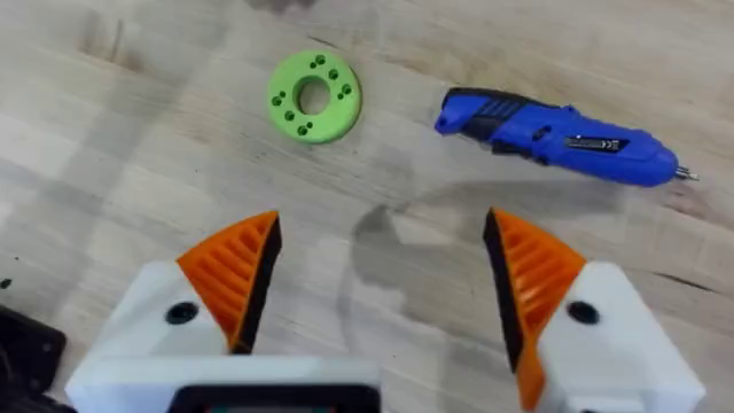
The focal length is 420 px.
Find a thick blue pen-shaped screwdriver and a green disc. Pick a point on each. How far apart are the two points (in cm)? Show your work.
Thick blue pen-shaped screwdriver: at (529, 127), depth: about 35.4 cm
Green disc: at (310, 67), depth: about 40.0 cm
Gap across the image: about 20.3 cm
Depth gap = 40.0 - 35.4 = 4.6 cm
Total distance = sqrt(gap across the image^2 + depth gap^2) = sqrt(20.3^2 + 4.6^2) = 20.8 cm
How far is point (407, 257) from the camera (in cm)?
40.9
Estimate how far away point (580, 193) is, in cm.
39.0
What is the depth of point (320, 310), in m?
0.419
